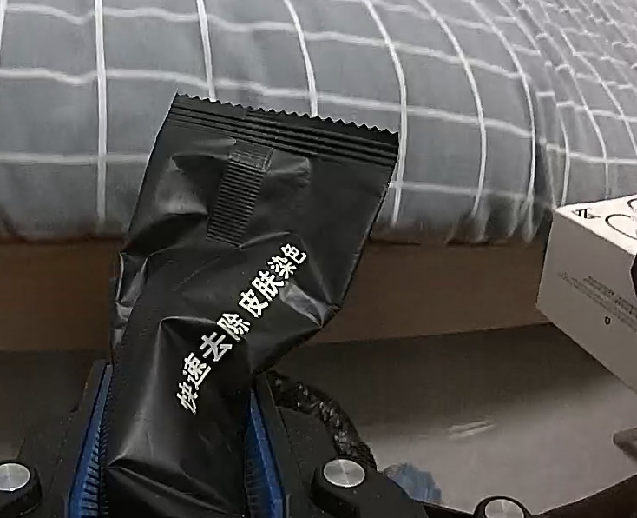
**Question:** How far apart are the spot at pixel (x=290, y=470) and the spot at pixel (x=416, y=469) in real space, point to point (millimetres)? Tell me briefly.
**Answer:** It's about 667 millimeters.

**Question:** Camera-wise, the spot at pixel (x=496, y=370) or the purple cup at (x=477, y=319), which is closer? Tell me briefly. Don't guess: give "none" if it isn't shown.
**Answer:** none

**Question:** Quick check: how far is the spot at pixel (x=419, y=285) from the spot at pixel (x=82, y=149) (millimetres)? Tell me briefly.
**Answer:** About 273 millimeters, straight-line.

